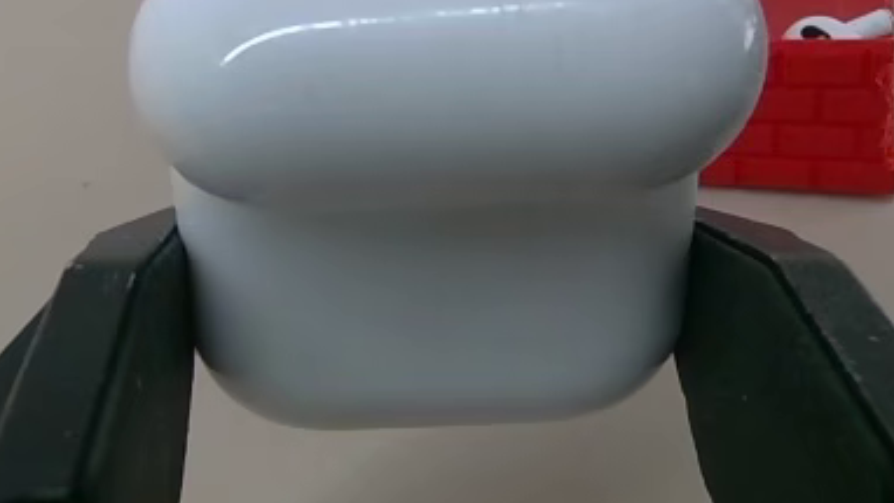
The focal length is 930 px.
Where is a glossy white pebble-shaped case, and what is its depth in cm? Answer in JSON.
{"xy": [438, 148], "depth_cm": 7.0}
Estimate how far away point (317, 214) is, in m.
0.082
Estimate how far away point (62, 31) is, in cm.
33.1
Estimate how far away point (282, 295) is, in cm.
8.6
